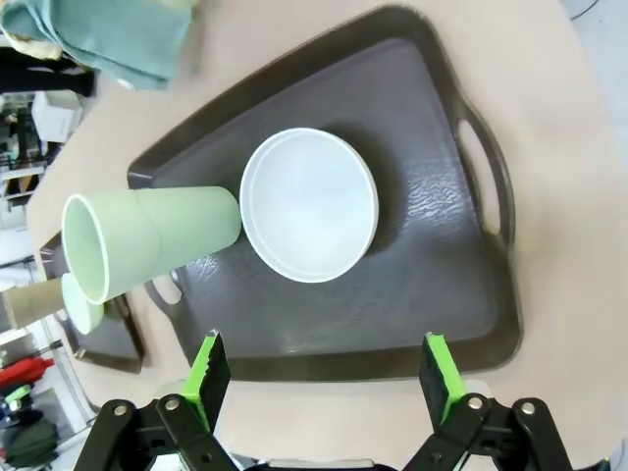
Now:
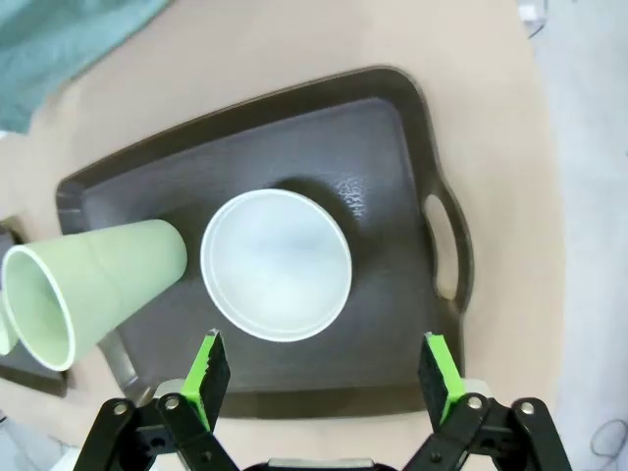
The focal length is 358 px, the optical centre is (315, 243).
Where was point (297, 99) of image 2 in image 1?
[321, 52]
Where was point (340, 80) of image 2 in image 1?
[353, 26]
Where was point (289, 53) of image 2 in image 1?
[314, 17]
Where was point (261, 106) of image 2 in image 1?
[290, 63]
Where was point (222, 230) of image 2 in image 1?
[262, 178]
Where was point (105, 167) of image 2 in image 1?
[168, 143]
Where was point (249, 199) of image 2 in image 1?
[282, 144]
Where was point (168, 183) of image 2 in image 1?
[222, 151]
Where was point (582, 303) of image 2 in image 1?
out of view
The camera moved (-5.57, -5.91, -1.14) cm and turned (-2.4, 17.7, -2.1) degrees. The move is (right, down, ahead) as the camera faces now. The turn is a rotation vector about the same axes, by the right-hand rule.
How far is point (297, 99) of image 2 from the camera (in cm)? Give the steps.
In image 1: (321, 52)
Lens distortion: too large to triangulate
Estimated depth ≈ 26.1 cm
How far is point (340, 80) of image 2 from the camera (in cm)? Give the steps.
In image 1: (353, 26)
Lens distortion: too large to triangulate
Estimated depth ≈ 24.5 cm
